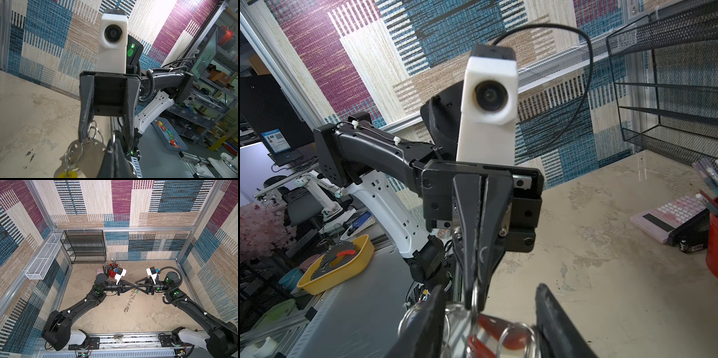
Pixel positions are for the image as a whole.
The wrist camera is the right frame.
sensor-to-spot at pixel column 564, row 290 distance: 0.410 m.
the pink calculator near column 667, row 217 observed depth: 0.419 m.
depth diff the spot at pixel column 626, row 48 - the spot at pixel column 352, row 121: 0.137 m.
